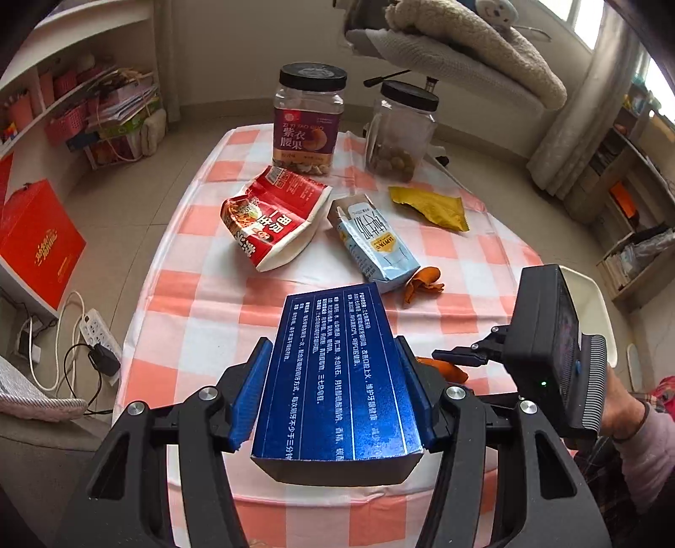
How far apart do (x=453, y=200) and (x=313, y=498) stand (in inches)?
17.83

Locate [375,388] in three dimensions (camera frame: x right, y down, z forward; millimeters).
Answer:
(15, 39, 85)

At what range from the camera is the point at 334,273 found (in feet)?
0.968

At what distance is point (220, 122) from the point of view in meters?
0.985

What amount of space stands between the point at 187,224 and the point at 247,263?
0.115 m

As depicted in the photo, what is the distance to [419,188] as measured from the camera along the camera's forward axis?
1.357ft

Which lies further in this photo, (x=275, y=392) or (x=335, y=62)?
(x=335, y=62)

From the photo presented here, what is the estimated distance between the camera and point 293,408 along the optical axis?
0.083 m

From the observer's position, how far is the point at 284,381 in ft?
0.316

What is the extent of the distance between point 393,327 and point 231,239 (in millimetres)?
218

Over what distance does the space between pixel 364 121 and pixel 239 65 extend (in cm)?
66.7

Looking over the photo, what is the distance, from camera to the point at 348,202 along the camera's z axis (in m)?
0.301

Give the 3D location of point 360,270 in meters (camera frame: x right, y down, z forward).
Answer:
(0.033, -0.010, 0.301)

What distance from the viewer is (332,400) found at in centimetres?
8.4

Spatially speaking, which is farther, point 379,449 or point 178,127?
point 178,127

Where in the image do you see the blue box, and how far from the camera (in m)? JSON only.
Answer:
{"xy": [338, 380], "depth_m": 0.093}

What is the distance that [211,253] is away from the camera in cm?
28.7

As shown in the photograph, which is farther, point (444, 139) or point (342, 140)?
point (444, 139)
